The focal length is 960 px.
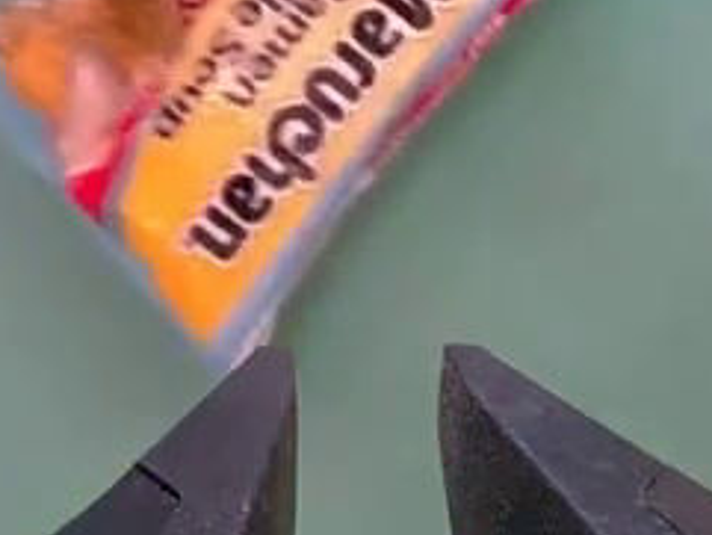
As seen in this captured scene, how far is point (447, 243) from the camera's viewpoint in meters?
0.237

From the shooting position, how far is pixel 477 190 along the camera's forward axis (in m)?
0.237

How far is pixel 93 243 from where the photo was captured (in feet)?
0.858

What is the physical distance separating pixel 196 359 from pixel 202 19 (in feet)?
0.283

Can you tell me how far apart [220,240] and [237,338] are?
2.1 centimetres

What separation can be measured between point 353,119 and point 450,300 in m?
0.055

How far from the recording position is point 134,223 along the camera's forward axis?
213 mm

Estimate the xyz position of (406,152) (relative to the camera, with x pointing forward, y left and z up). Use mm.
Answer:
(243, -12, 29)

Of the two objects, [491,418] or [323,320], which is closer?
[491,418]

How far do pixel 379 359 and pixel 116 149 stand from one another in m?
0.080

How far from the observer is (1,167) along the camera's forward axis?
27.4 centimetres

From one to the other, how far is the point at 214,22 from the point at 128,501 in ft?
0.522

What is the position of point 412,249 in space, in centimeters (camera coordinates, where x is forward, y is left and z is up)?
(23.9, -1.3, 0.5)

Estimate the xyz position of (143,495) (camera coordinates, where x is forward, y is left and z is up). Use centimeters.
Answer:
(7.2, 1.6, -1.7)

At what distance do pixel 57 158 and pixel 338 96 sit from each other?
2.79 inches

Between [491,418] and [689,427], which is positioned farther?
[689,427]

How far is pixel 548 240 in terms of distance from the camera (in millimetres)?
231

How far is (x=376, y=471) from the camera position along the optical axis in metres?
0.231

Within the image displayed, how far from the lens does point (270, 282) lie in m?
0.205

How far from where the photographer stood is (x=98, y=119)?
221mm
